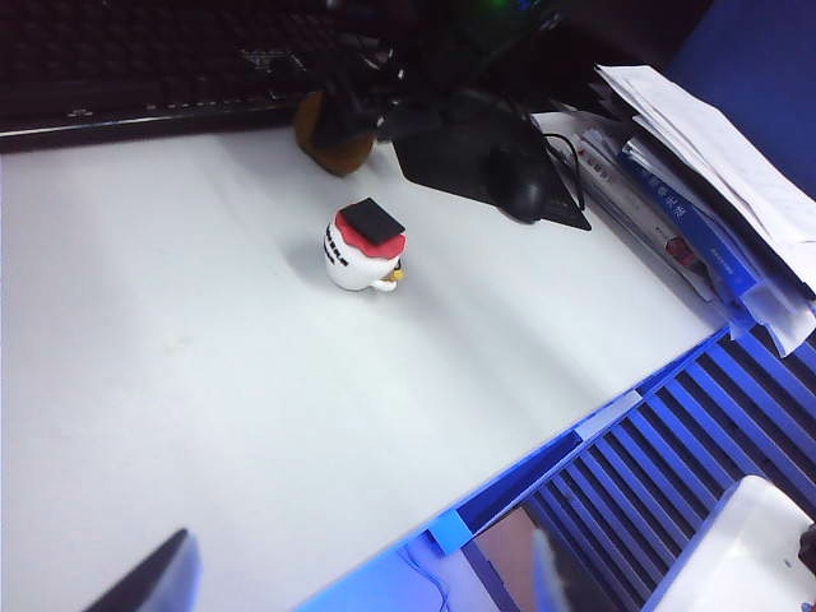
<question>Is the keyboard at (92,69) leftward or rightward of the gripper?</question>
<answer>Left.</answer>
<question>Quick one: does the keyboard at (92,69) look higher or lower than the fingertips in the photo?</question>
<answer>Higher.</answer>
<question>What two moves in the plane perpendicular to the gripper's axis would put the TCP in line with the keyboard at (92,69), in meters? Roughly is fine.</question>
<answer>0.21 m to the left; 0.03 m up.</answer>
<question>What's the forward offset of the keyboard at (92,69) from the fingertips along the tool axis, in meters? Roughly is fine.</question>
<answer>0.34 m.</answer>
